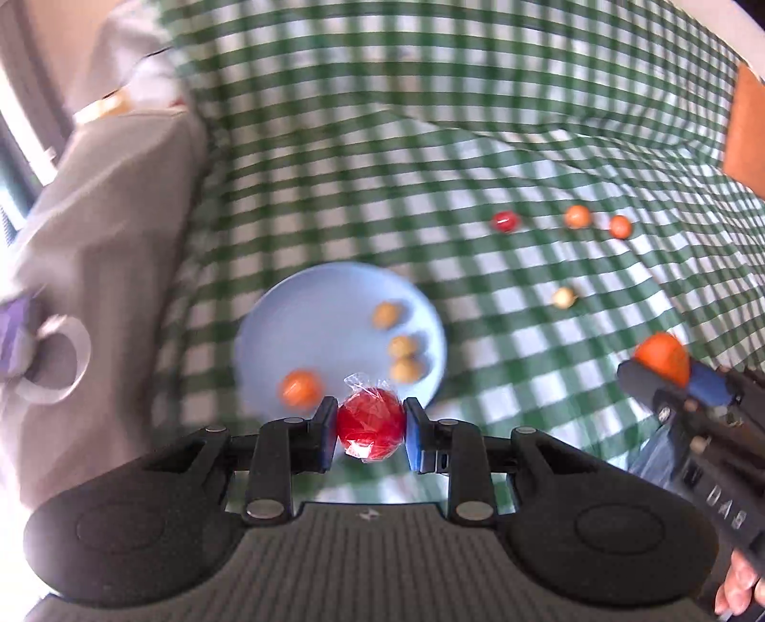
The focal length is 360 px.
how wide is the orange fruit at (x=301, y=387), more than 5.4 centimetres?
no
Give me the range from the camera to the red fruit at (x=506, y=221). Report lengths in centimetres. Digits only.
43.8
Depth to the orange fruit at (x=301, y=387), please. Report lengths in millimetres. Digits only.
297
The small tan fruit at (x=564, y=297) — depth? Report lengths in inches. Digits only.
14.8
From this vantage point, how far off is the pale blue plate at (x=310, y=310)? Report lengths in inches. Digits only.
14.5
